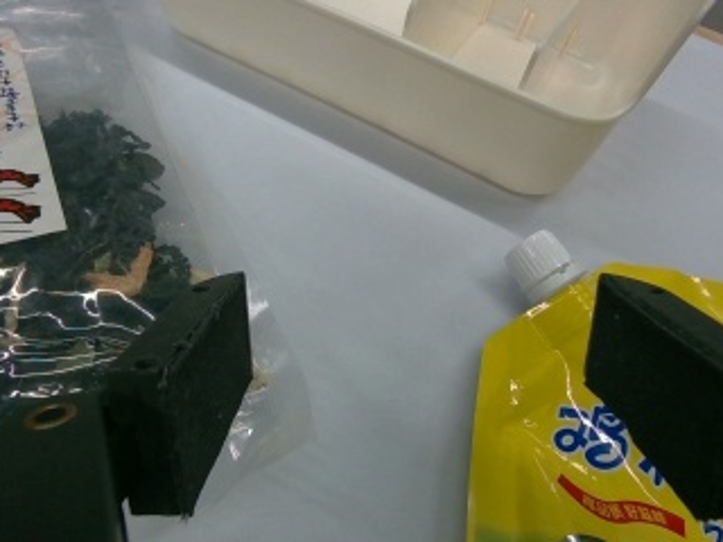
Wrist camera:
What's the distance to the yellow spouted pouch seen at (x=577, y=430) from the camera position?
144 mm.
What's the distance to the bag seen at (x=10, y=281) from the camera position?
157 mm.
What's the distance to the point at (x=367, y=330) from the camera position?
163 mm.
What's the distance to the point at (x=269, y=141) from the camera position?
210 mm.
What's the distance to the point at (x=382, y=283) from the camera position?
175 mm.
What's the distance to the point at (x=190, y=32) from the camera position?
234 mm.
